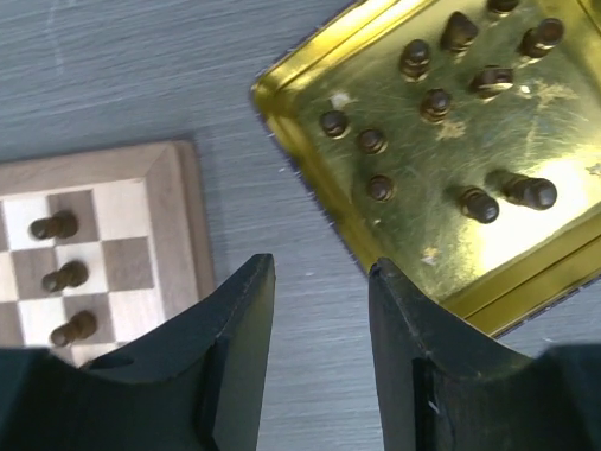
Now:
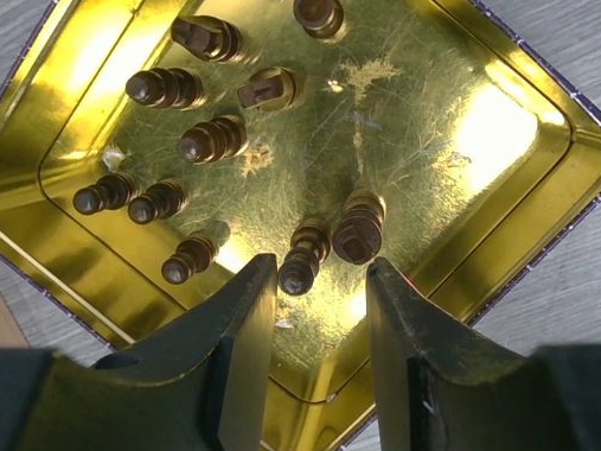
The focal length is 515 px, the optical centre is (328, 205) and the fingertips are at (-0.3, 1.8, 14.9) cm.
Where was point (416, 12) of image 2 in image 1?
[599, 59]
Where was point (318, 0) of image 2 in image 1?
[553, 29]
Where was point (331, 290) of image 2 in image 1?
[475, 242]
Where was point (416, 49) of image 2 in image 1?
[592, 84]
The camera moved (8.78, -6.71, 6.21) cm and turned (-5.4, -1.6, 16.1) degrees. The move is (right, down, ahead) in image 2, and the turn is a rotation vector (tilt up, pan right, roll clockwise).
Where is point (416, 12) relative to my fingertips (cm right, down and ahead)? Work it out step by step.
In image 1: (599, 59)
Lens distortion: small
Corrected for the turn = (599, 59) rotated by (5.4, 1.6, -16.1) degrees = (567, -73)
Disparity in x = 567 - 416 = 151 px
Pixels from centre = 567 - 328 = 239 px
Depth = (focal length * move right - pixels from centre * move ahead) / disparity = (515 * 8.78 - 239 * 6.21) / 151 = (4521.7 - 1484.19) / 151 = 3037.51 / 151 = 20.1 cm
Right of the camera = (x - centre x) * depth / focal length = (416 - 328) * 20.1 / 515 = 3.4 cm
Down from the camera = (y - centre y) * depth / focal length = (12 - 205) * 20.1 / 515 = -7.5 cm
From the fingertips = (right, down, depth) - fingertips = (3.4, -7.5, 20.1) - (-0.3, 1.8, 14.9) = (3.7, -9.3, 5.2) cm
Would closing now pinch that exact spot? no
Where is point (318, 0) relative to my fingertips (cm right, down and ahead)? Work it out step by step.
In image 1: (553, 29)
Lens distortion: small
Corrected for the turn = (553, 29) rotated by (5.4, 1.6, -16.1) degrees = (512, -91)
Disparity in x = 512 - 318 = 194 px
Pixels from centre = 512 - 328 = 184 px
Depth = (focal length * move right - pixels from centre * move ahead) / disparity = (515 * 8.78 - 184 * 6.21) / 194 = (4521.7 - 1142.64) / 194 = 3379.06 / 194 = 17.4 cm
Right of the camera = (x - centre x) * depth / focal length = (318 - 328) * 17.4 / 515 = -0.3 cm
Down from the camera = (y - centre y) * depth / focal length = (0 - 205) * 17.4 / 515 = -6.9 cm
From the fingertips = (right, down, depth) - fingertips = (-0.3, -6.9, 17.4) - (-0.3, 1.8, 14.9) = (0.0, -8.7, 2.5) cm
Would closing now pinch that exact spot? no
